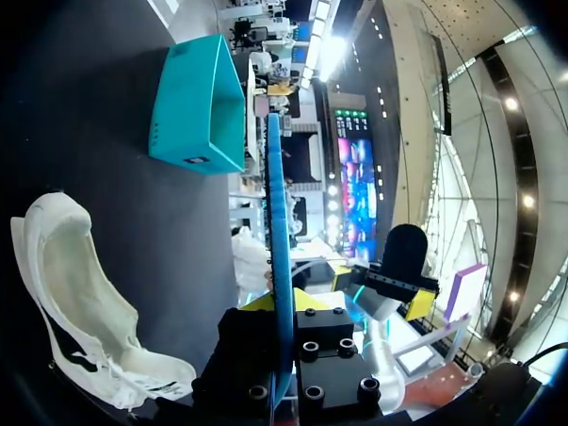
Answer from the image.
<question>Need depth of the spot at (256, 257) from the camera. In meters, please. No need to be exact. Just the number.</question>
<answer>1.42</answer>
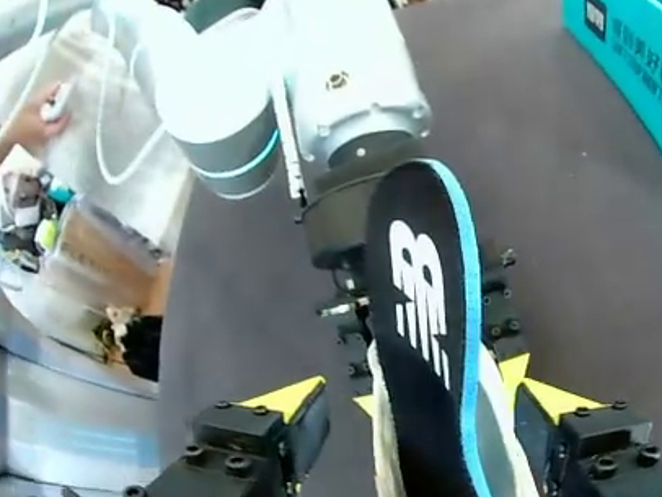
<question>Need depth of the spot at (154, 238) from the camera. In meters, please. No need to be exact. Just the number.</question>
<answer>0.76</answer>
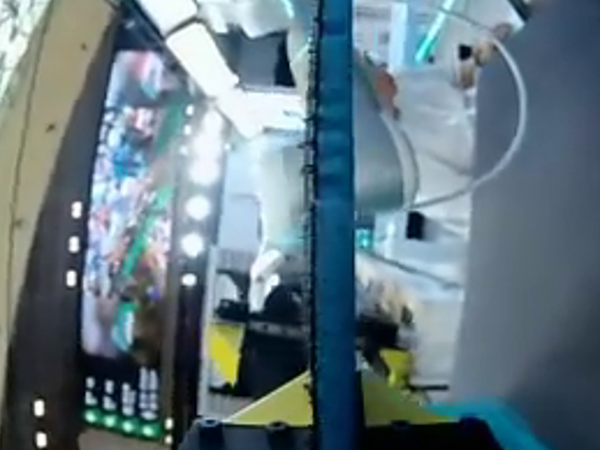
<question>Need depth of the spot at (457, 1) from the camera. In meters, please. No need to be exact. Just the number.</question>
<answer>3.88</answer>
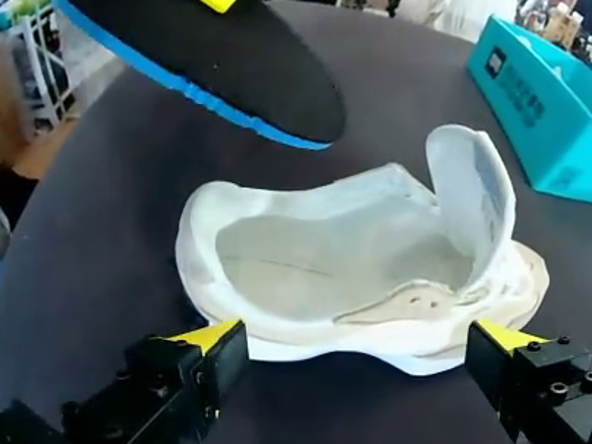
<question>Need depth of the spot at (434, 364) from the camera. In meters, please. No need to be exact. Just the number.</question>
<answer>0.19</answer>
